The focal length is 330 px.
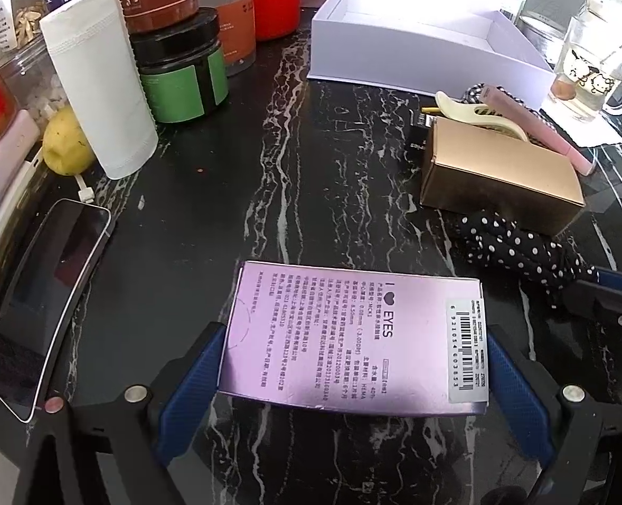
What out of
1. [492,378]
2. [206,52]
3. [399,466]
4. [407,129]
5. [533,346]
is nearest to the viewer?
[492,378]

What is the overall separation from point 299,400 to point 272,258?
8.5 cm

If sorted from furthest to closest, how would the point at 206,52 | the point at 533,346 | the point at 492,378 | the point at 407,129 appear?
1. the point at 407,129
2. the point at 206,52
3. the point at 533,346
4. the point at 492,378

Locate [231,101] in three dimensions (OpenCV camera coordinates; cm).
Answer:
(-6.9, -12.4, 24.4)

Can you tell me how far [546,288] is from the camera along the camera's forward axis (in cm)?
14.4

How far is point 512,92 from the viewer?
0.220 meters

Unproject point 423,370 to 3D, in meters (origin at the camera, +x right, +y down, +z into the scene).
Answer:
(0.035, 0.038, 0.095)

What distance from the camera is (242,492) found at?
0.108 m

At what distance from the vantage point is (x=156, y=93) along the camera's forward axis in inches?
7.82

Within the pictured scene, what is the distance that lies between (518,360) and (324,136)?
187mm

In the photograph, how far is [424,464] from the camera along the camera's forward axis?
0.367ft

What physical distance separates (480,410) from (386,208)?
4.92 inches

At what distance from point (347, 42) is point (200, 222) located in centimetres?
18.4

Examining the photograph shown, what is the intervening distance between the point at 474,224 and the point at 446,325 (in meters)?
0.078

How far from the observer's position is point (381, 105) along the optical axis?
23.9 cm

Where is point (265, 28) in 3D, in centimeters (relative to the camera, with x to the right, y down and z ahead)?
(-5.8, -24.4, 29.4)

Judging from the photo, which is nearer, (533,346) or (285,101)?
(533,346)

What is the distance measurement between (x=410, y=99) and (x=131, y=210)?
23.4cm

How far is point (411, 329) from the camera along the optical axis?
10.2 centimetres

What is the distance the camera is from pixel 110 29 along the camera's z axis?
0.128 m

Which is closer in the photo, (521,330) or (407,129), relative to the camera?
(521,330)

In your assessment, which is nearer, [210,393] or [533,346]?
[210,393]

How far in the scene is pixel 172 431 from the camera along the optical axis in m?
0.069
